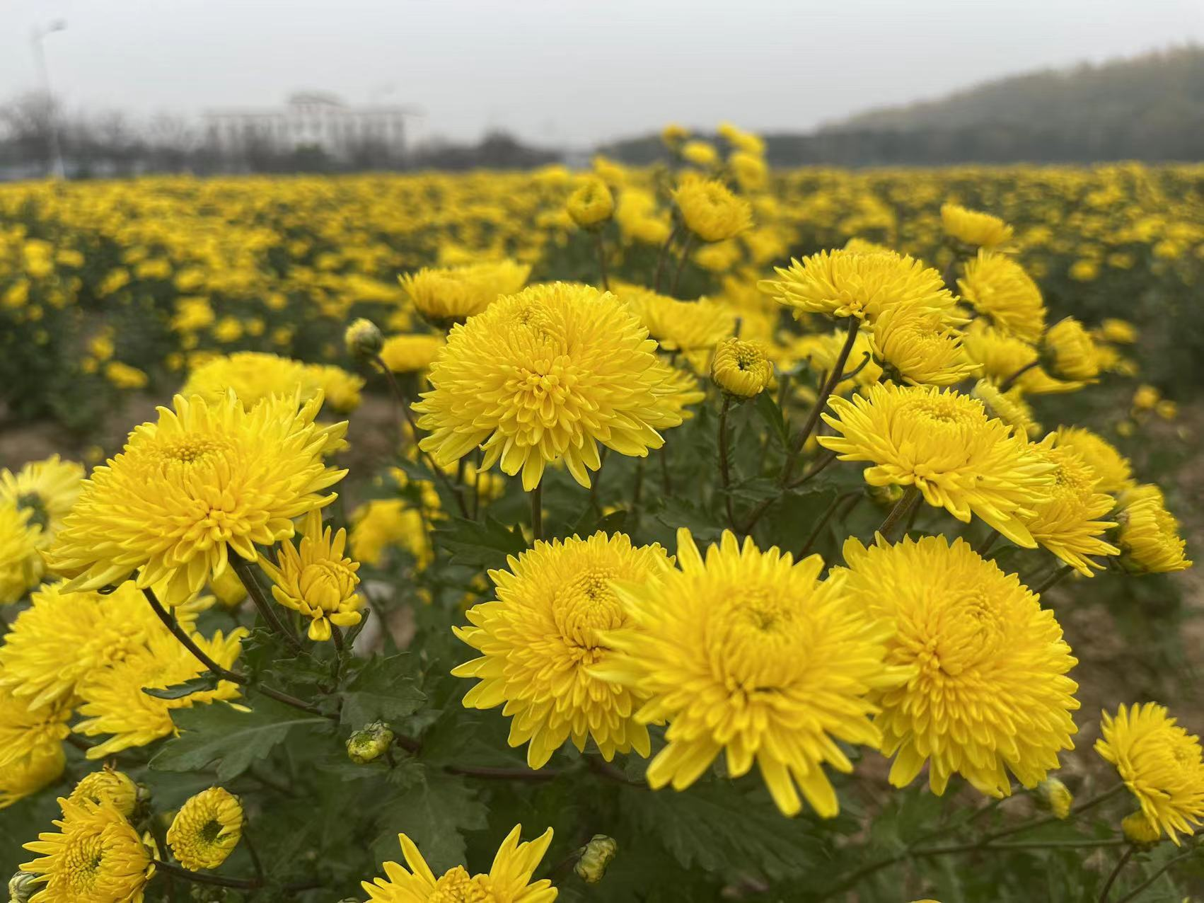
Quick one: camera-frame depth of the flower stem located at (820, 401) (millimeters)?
264
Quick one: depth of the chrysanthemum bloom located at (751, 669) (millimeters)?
182
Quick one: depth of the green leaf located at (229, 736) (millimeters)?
254
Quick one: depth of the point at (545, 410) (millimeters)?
237
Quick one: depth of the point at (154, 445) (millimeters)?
227
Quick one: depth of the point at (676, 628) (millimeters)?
189
